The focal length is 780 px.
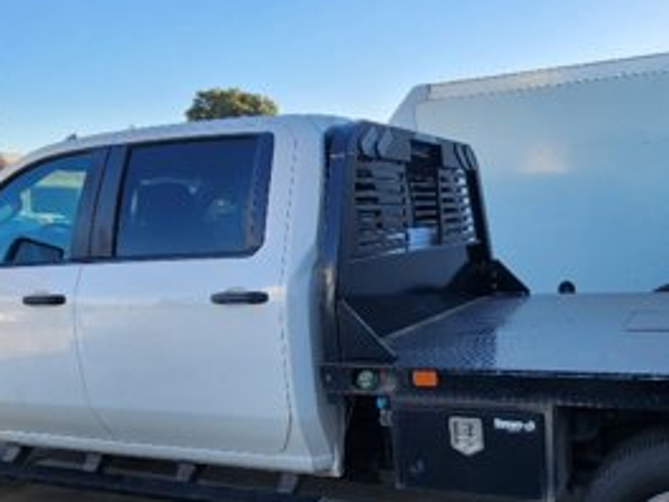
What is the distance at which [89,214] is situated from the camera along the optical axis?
3953mm

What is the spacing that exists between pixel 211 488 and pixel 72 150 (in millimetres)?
1791

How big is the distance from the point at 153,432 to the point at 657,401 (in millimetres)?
2357

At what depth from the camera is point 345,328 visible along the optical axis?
3.20 meters

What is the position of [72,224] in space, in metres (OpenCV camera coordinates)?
(-1.23, -0.10, 4.02)

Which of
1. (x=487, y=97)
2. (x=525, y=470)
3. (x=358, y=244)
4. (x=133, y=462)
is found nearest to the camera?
(x=525, y=470)

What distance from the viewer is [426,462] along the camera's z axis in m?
3.01

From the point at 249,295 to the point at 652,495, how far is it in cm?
178

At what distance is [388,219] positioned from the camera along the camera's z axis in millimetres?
3816

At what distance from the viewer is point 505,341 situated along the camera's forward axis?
331 centimetres

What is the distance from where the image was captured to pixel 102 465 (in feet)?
13.7

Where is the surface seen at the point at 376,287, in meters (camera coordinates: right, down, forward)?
(0.21, 0.18, 3.55)

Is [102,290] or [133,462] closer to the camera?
[102,290]

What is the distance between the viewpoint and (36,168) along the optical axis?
4.24 m

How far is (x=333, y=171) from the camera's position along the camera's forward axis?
339 centimetres

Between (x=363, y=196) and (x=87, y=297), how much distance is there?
136 centimetres

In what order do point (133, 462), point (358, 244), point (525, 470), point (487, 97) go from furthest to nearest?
point (487, 97) > point (133, 462) > point (358, 244) > point (525, 470)

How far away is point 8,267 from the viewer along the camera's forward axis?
13.6 feet

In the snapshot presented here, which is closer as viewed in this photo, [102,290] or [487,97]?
[102,290]

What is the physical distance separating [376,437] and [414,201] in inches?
52.5

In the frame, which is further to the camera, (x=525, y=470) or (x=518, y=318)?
(x=518, y=318)

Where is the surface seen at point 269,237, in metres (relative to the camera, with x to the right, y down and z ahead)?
(-0.25, -0.04, 3.36)

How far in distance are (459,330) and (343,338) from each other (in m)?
0.73
